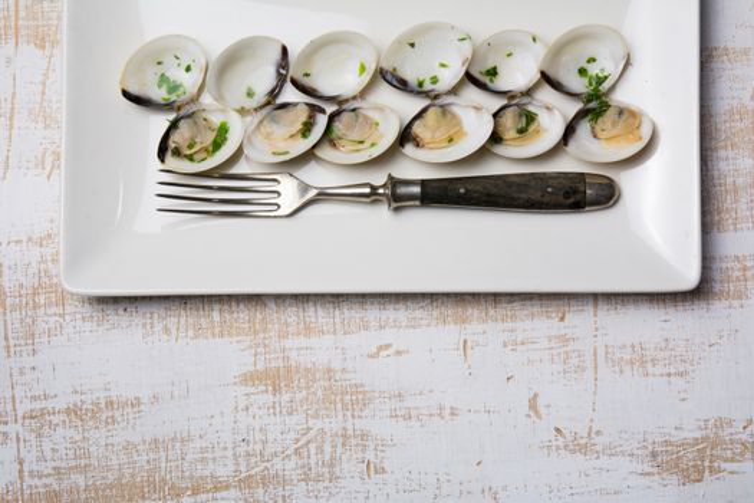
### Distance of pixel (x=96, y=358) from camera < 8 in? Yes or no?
No

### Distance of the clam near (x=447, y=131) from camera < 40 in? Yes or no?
Yes

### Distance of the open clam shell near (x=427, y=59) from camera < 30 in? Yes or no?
Yes

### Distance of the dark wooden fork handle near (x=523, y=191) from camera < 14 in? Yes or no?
No

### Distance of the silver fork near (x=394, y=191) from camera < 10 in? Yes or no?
No

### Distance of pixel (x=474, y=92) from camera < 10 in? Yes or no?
No

